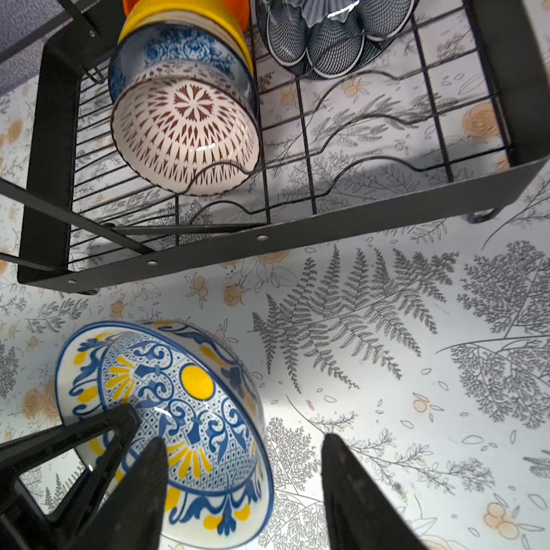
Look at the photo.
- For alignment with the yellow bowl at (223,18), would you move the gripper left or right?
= left
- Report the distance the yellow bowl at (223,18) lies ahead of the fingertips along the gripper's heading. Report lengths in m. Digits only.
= 0.213
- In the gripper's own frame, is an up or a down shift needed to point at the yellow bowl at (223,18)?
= up
